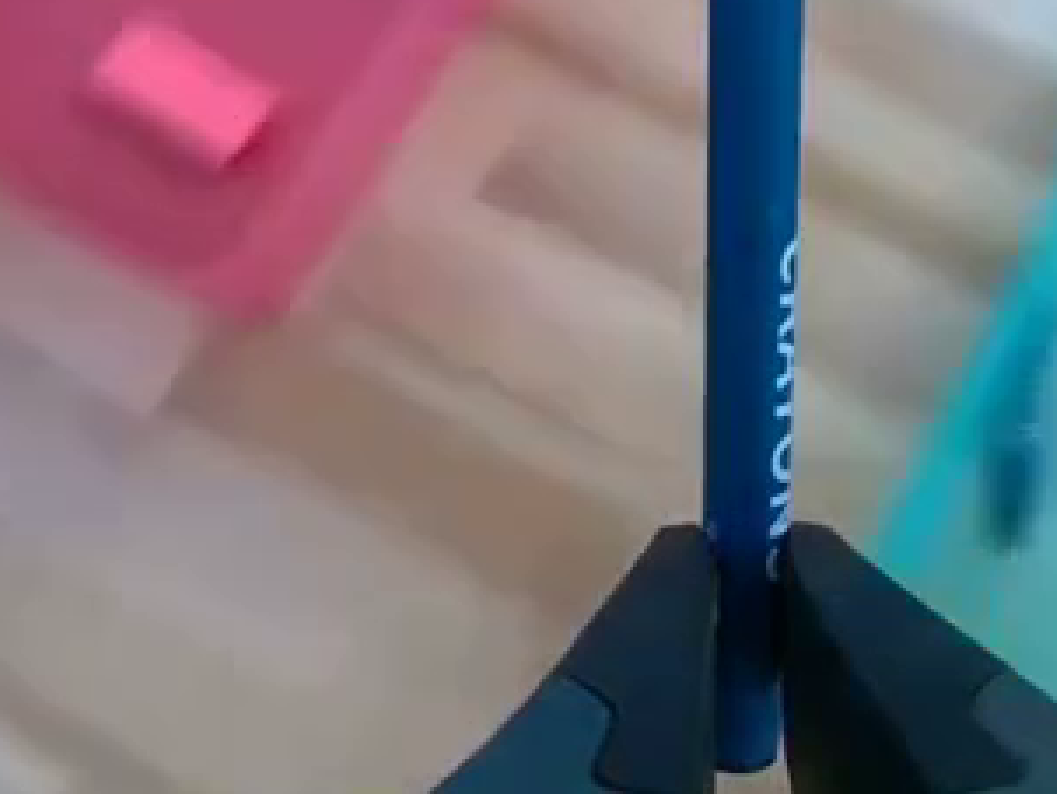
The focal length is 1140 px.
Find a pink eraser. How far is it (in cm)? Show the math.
Position in the image: (162, 78)
Edges: (108, 45), (250, 136)
Size in the image = √((250 - 108)² + (136 - 45)²) = 169 px
True size ≈ 4.7 cm
Distance = focal length × true size / size in the image = 1140 × 4.7 / 169 = 31.7 cm
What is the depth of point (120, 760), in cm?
27.9
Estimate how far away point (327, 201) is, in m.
0.313
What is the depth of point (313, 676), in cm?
28.9
